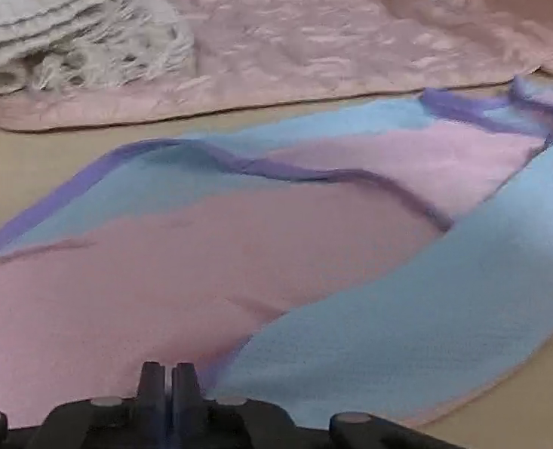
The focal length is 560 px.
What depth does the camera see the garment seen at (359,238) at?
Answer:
Approximately 26.5 centimeters.
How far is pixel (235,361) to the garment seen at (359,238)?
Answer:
About 10.4 centimeters apart.
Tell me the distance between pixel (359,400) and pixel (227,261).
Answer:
Around 9.1 centimeters.
